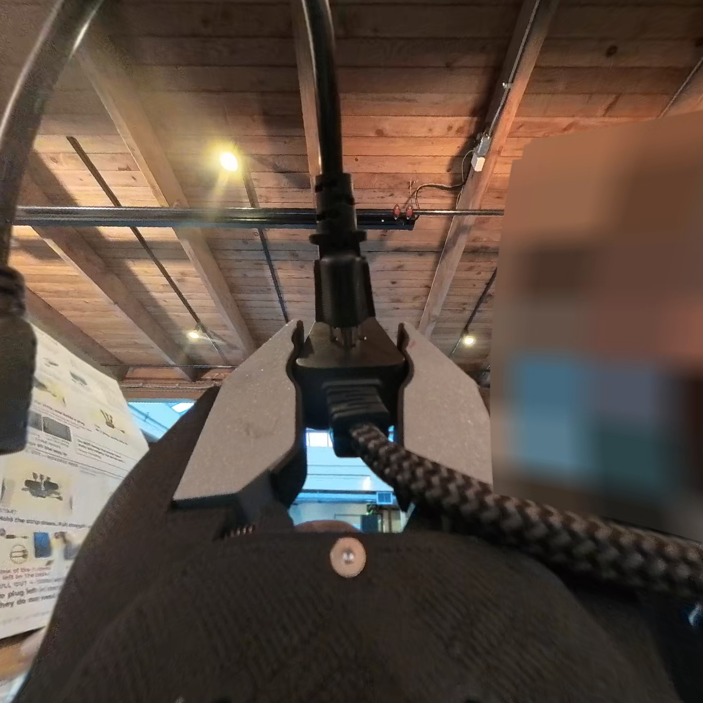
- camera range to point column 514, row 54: 1697 mm
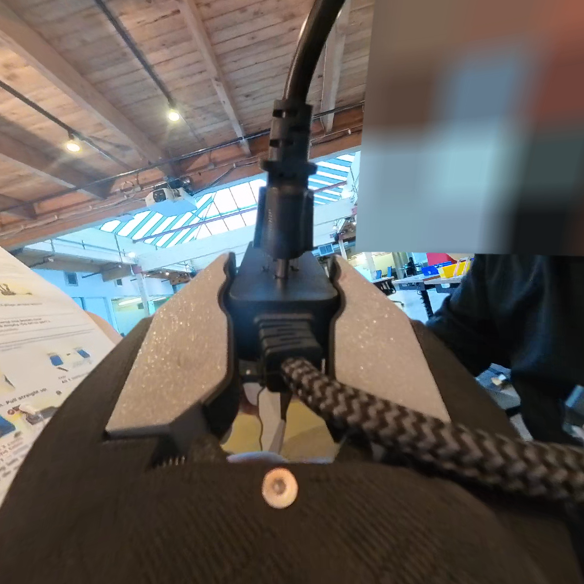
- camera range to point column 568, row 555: 49 mm
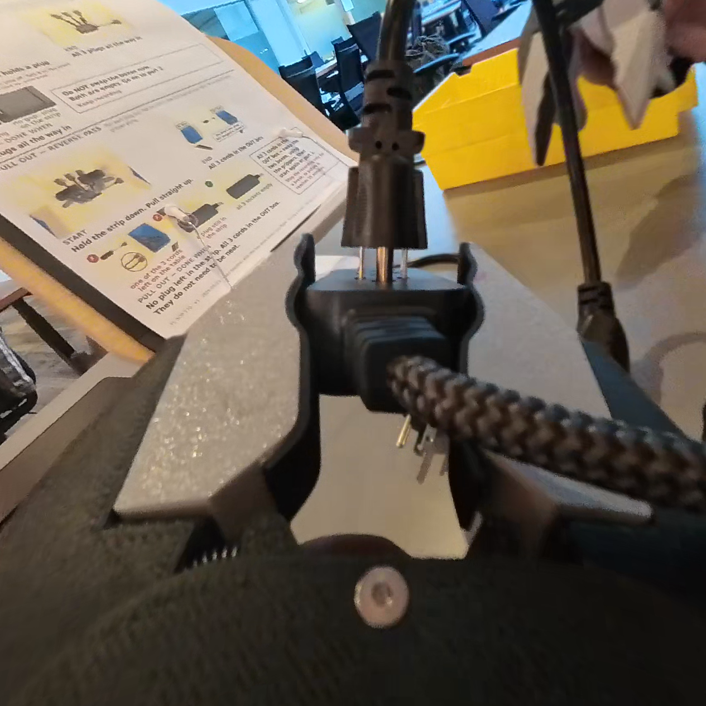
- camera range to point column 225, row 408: 81 mm
